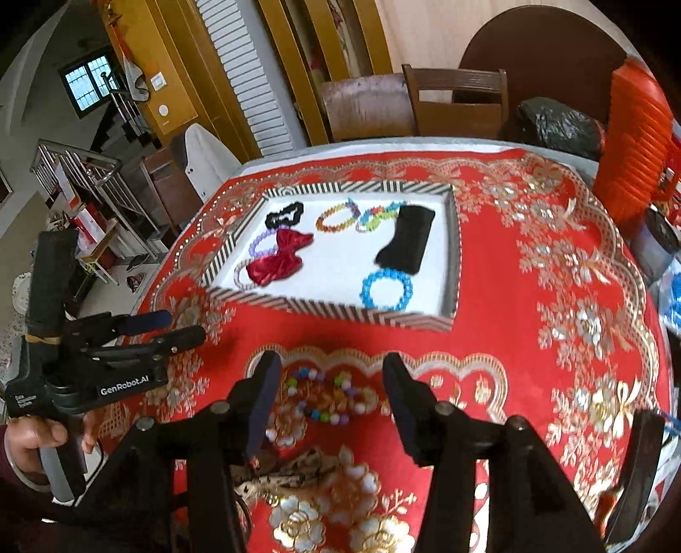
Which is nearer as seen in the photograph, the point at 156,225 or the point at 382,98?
the point at 382,98

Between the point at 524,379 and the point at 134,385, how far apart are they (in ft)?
1.038

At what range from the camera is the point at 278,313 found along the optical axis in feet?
1.040

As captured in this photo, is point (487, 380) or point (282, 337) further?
point (282, 337)

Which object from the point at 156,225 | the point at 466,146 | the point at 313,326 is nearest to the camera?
the point at 313,326

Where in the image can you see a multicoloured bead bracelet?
(323, 398)

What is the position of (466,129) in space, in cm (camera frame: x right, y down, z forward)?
(50.0, -58.7, 71.3)

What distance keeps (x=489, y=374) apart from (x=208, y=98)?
1.356 meters

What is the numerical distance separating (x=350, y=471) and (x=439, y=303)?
194 millimetres

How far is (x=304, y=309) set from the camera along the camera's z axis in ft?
0.960

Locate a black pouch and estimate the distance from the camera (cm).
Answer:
(406, 243), 29.4 cm

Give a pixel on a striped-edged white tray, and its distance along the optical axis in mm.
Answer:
[323,309], 277 mm

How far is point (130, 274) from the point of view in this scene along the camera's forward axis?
81.68 inches

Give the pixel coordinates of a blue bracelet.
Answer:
[387, 289]

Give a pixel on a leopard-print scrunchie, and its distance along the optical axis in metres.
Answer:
(293, 468), 0.183 metres

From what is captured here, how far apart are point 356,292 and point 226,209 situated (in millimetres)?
394

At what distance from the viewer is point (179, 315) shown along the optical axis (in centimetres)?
36.5

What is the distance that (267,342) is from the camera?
0.970 ft

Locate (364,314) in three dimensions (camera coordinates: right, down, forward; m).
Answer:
(0.036, 0.023, 0.260)

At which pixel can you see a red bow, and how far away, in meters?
(278, 260), 0.341 meters

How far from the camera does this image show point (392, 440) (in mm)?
199

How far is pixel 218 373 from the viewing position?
285 mm

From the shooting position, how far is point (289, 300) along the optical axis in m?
0.282
